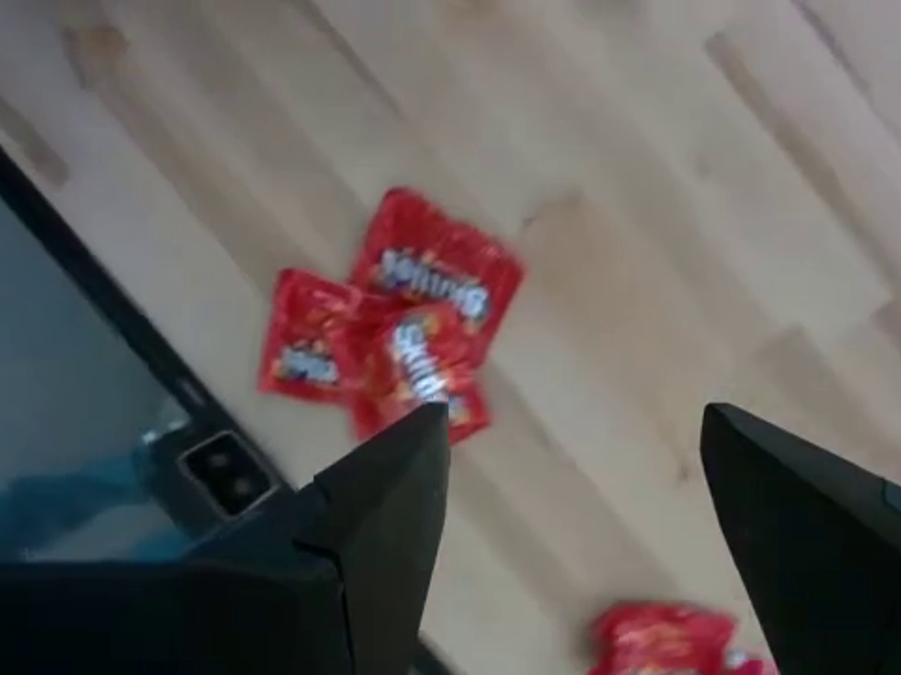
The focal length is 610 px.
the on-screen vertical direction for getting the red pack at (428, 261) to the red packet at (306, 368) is down
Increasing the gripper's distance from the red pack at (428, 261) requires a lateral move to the right.
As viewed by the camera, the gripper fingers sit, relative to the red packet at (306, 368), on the right.
